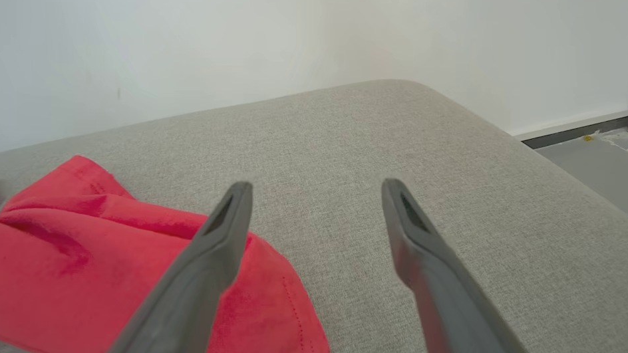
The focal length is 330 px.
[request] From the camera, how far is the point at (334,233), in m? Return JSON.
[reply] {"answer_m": 0.235}
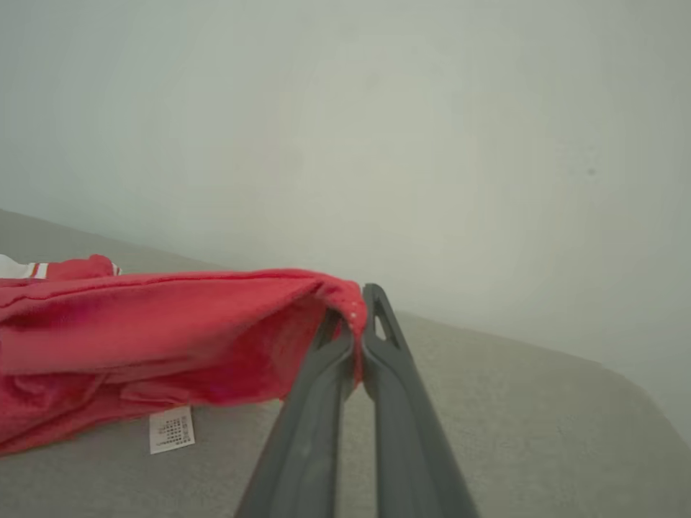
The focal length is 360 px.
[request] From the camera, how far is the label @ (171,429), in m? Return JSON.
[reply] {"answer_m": 0.237}
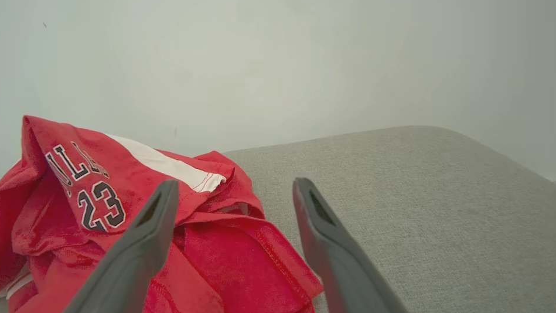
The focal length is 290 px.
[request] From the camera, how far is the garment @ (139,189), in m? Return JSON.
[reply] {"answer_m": 0.204}
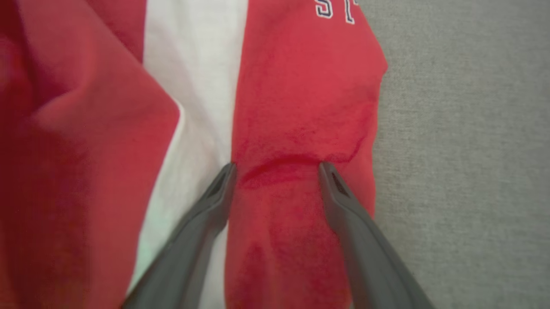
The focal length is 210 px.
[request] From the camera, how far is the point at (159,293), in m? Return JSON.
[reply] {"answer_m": 0.056}
